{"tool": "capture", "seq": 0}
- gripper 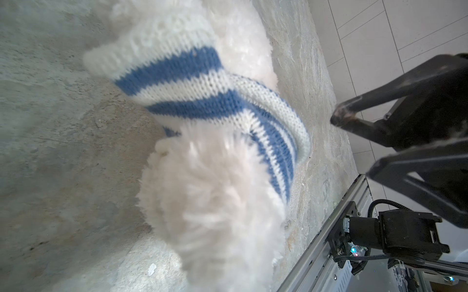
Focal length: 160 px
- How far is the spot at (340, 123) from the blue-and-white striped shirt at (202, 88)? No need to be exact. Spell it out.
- One hundred eighteen millimetres.
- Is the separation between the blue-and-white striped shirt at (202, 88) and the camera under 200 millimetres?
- Yes.
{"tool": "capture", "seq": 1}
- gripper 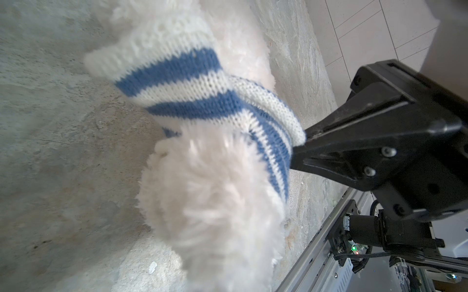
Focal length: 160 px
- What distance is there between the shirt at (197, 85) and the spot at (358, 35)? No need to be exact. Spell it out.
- Seven hundred seventy-five millimetres.
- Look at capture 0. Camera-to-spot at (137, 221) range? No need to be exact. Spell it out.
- One hundred fifty-four millimetres.
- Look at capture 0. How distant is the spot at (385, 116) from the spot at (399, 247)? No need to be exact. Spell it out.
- Three hundred twenty-three millimetres.
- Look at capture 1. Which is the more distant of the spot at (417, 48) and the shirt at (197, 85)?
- The spot at (417, 48).
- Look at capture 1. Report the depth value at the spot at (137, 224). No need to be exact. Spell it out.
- One hundred fifty-six millimetres.
